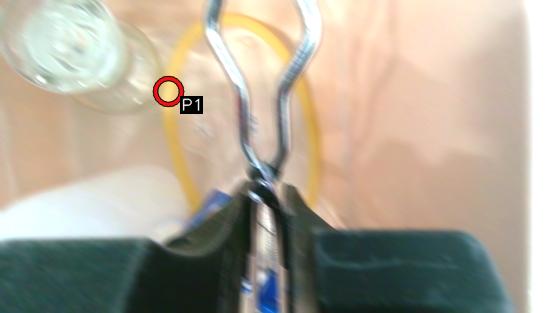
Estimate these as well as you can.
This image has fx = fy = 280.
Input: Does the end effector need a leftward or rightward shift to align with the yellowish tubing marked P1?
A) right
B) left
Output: B
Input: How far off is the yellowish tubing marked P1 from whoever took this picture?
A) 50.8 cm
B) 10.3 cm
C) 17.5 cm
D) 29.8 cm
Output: C
